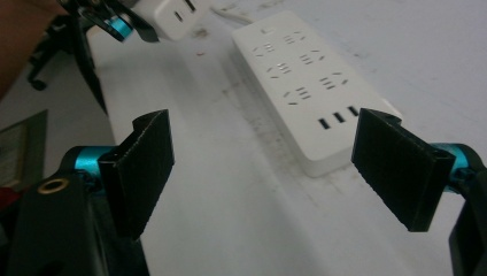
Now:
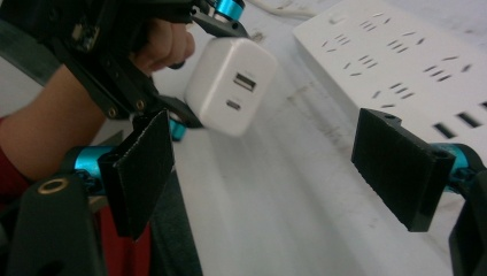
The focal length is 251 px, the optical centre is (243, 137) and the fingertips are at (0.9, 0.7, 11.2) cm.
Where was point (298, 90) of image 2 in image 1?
[232, 85]
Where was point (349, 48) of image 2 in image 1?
[273, 56]
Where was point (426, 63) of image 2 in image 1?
[322, 75]
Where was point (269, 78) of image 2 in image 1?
[210, 71]
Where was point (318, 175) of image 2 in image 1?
[241, 154]
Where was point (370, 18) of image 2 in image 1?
[291, 34]
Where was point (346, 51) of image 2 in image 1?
[270, 57]
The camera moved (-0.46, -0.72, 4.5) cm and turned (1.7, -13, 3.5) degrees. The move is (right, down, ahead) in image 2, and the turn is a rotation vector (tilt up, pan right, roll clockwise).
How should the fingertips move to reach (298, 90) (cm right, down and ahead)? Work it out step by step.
In image 1: (232, 85)
Lens distortion: small
With the camera's turn undone = (232, 85) rotated by (-1.7, 13, -3.5) degrees = (286, 91)
Shift in x = 286 - 298 = -12 px
Pixels from centre = 286 - 243 = 43 px
Depth = (focal length × move right - pixels from centre × move ahead) / shift = (251 × (-0.46) - 43 × 4.5) / (-12) = (-115.46 - 193.5) / (-12) = -308.96 / (-12) = 25.7 cm
Right of the camera = (x - centre x) × depth / focal length = (298 - 243) × 25.7 / 251 = 5.6 cm
Down from the camera = (y - centre y) × depth / focal length = (90 - 137) × 25.7 / 251 = -4.8 cm
Offset = (right, down, depth) - fingertips = (5.6, -4.8, 25.7) - (0.9, 0.7, 11.2) = (4.7, -5.5, 14.5) cm
Between the fingers? no
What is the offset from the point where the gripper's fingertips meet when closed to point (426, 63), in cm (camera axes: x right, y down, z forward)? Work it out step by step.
In image 1: (322, 75)
Lens distortion: small
With the camera's turn undone = (322, 75) rotated by (-1.7, 13, -3.5) degrees = (385, 70)
Shift in x = 385 - 426 = -41 px
Pixels from centre = 385 - 243 = 142 px
Depth = (focal length × move right - pixels from centre × move ahead) / shift = (251 × (-0.46) - 142 × 4.5) / (-41) = (-115.46 - 639) / (-41) = -754.46 / (-41) = 18.4 cm
Right of the camera ≈ 13.6 cm
Down from the camera ≈ -5.5 cm
Offset = (right, down, depth) - fingertips = (13.6, -5.5, 18.4) - (0.9, 0.7, 11.2) = (12.7, -6.2, 7.2) cm
Between the fingers? no
